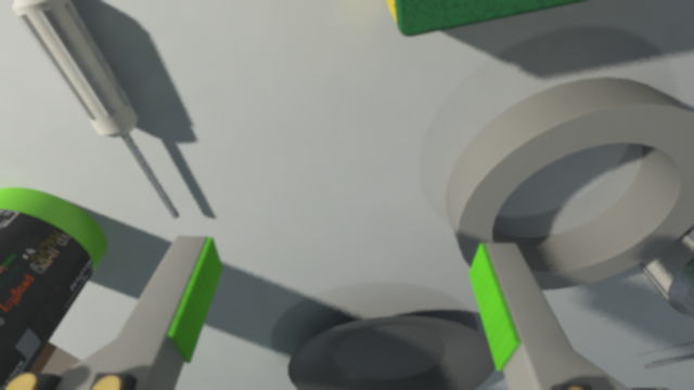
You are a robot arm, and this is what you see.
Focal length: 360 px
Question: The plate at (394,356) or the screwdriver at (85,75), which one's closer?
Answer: Closer: the screwdriver

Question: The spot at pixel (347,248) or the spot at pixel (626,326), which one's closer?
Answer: Closer: the spot at pixel (347,248)

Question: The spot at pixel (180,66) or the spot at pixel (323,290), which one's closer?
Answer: Closer: the spot at pixel (180,66)

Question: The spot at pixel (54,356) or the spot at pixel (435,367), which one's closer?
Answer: Closer: the spot at pixel (435,367)

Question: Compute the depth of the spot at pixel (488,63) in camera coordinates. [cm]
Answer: Its depth is about 13.8 centimetres.

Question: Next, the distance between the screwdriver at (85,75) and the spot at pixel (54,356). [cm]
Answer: Estimated: 187.1 centimetres.

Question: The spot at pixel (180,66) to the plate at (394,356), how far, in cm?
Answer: It's about 24.5 centimetres.

